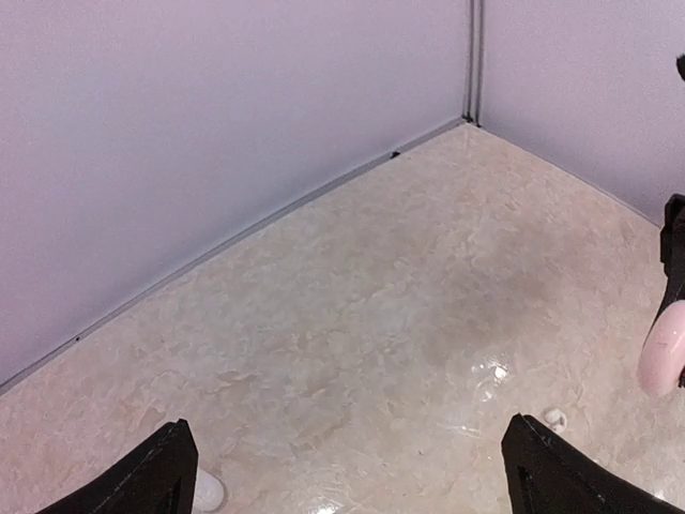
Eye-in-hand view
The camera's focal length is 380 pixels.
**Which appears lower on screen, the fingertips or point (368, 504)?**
Point (368, 504)

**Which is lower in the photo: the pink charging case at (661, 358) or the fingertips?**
The fingertips

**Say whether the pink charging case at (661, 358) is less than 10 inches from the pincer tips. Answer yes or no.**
Yes

